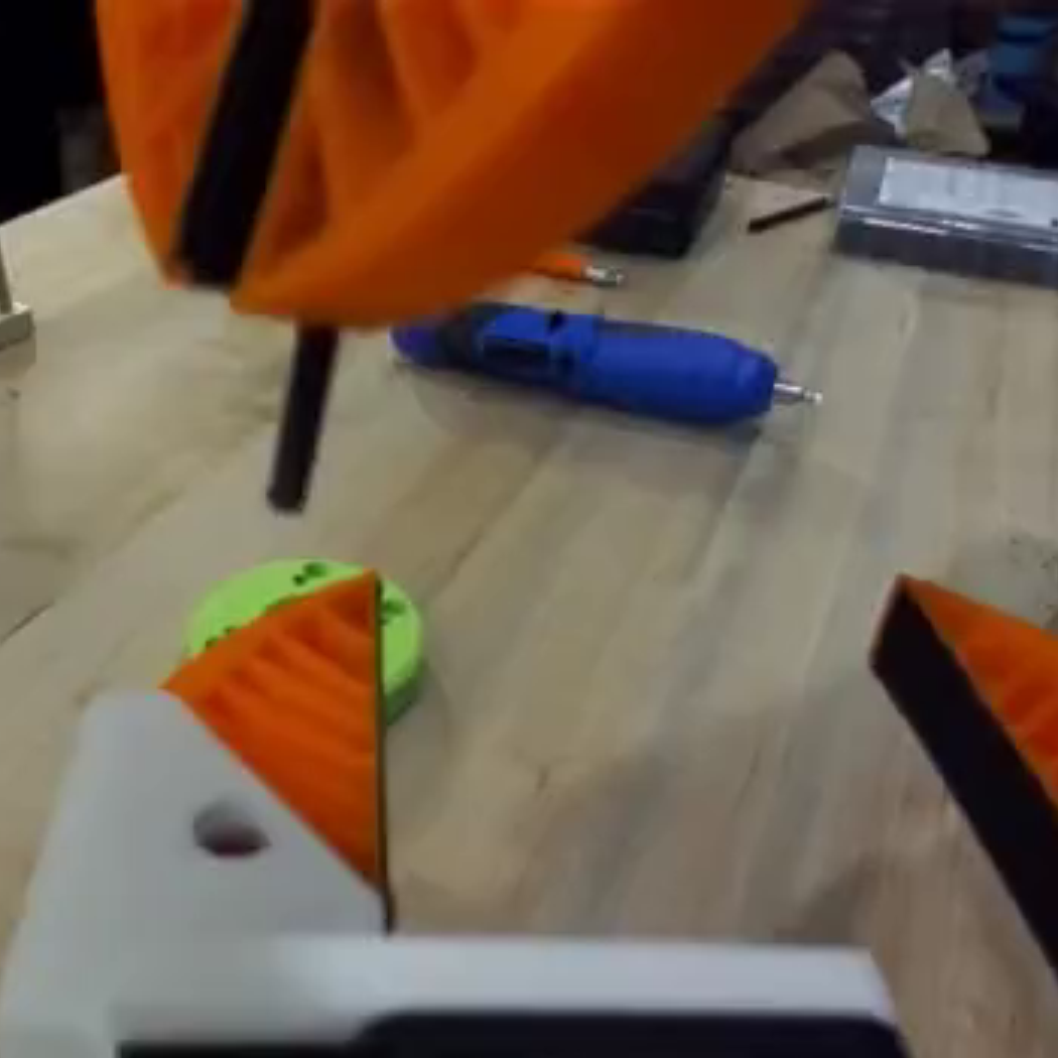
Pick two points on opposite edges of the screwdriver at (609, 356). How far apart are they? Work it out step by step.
Real span ≈ 4.3 cm
Endpoints: (600, 402), (616, 322)
Span in the image = √((616 - 600)² + (402 - 322)²) = 82 px
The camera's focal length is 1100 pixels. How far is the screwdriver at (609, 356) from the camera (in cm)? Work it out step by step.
Distance from the camera = focal length × real span / span in the image = 1100 × 4.3 / 82 = 57.7 cm
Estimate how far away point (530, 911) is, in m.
0.337
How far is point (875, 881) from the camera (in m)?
0.350
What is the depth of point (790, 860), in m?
0.356
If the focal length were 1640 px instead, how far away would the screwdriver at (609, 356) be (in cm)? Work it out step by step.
Distance from the camera = focal length × real span / span in the image = 1640 × 4.3 / 82 = 86.0 cm
